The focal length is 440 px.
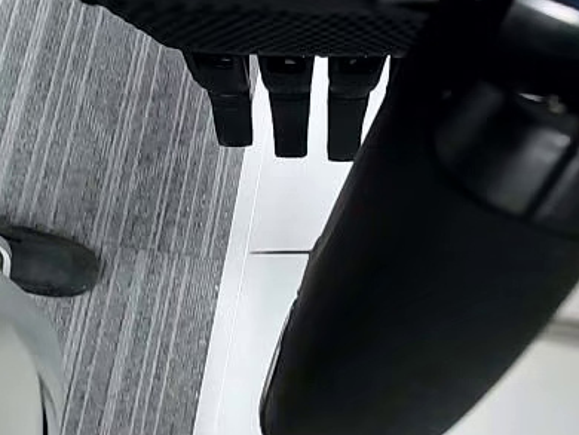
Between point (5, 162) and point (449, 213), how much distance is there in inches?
23.44

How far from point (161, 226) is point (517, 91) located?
57.6 centimetres

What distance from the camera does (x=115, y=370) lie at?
560 millimetres

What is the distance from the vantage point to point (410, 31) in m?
0.070

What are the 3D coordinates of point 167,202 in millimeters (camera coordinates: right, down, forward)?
(-157, -21, 590)

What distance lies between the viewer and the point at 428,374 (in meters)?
0.062

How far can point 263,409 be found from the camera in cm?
8.0

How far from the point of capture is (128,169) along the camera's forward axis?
1.886ft

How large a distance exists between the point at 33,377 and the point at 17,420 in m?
0.017

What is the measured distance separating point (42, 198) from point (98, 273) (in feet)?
0.360

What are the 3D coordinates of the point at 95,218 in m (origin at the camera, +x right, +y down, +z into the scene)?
(-0.234, 0.000, 0.560)

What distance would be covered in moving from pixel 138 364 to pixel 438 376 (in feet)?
1.866

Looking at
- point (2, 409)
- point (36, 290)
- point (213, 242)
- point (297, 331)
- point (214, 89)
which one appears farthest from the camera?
point (213, 242)

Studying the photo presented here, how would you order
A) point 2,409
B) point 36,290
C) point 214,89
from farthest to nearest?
point 36,290 → point 2,409 → point 214,89

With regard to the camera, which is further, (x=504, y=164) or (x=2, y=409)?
(x=2, y=409)

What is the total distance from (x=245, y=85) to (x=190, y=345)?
523 mm

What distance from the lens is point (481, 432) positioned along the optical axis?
182mm

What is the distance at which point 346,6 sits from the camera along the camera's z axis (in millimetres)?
58

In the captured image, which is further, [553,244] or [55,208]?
[55,208]

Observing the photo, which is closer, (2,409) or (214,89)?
(214,89)

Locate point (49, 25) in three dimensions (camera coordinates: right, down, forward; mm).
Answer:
(-291, -235, 550)

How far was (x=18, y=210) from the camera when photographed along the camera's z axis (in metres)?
0.533

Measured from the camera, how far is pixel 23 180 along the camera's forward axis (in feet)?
1.757
